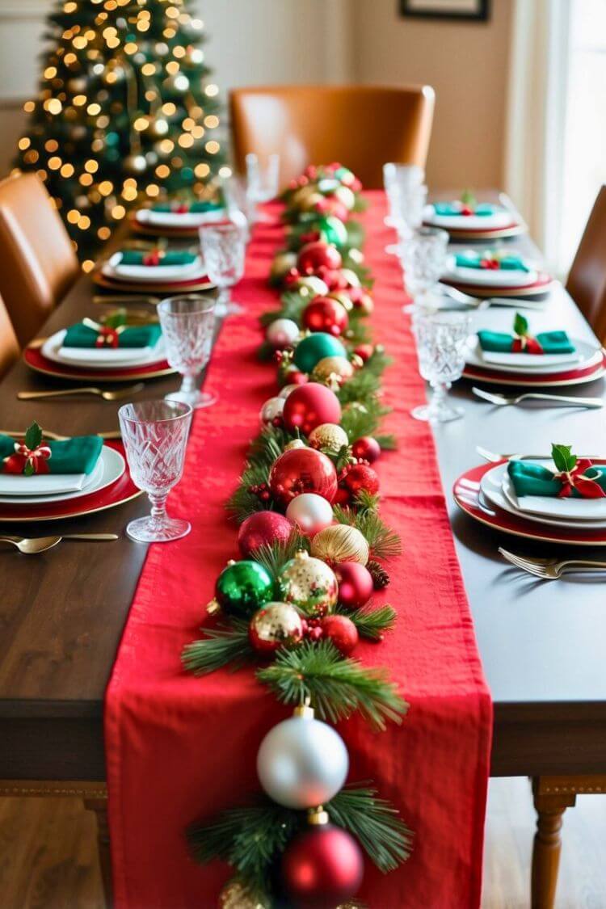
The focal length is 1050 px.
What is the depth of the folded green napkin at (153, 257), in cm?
223.2
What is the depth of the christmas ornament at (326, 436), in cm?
125.6
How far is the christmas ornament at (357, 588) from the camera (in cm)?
97.5
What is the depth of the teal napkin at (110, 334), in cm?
173.2
